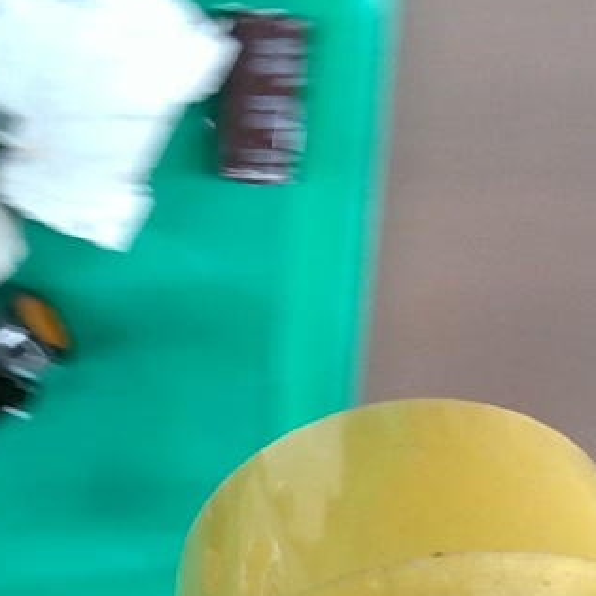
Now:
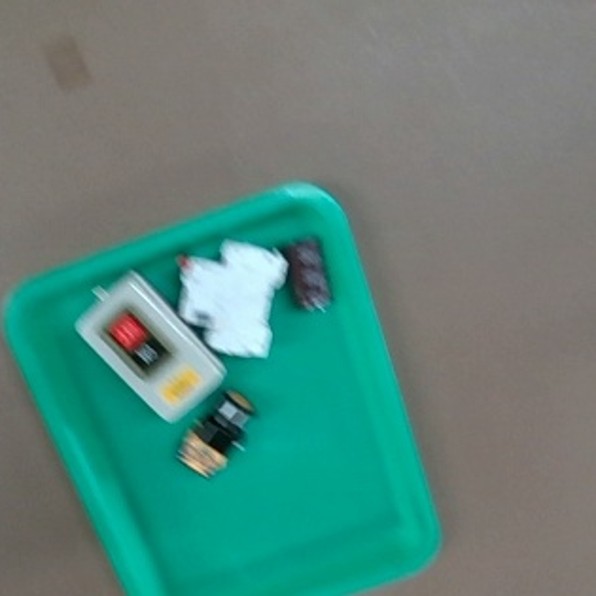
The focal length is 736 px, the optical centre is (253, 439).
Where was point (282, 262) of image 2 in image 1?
[226, 49]
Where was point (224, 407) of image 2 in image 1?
[1, 331]
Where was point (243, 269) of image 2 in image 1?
[125, 32]
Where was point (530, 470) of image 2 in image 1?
hidden
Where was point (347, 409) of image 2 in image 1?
[247, 388]
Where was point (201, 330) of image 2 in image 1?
out of view
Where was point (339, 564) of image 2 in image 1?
out of view
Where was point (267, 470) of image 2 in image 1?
[68, 454]
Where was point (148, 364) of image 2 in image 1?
out of view
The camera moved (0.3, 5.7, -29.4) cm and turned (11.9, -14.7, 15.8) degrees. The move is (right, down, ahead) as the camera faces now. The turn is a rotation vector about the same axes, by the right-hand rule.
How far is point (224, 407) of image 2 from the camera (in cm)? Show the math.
Same point in image 1: (1, 331)
Lens distortion: small
Without the rotation = (1, 331) rotated by (-11.9, 14.7, -15.8) degrees = (199, 529)
Shift in y = 529 - 407 = 122 px
Pixels from centre = 529 - 439 = 90 px
Depth = (focal length × move down - pixels from centre × move ahead) / shift = (736 × 5.7 - 90 × (-29.4)) / 122 = (4195.2 - (-2646)) / 122 = 6841.2 / 122 = 56.1 cm
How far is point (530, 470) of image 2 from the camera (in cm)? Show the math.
Same point in image 1: hidden, so can't triangulate
Estimated depth ≈ 62.4 cm
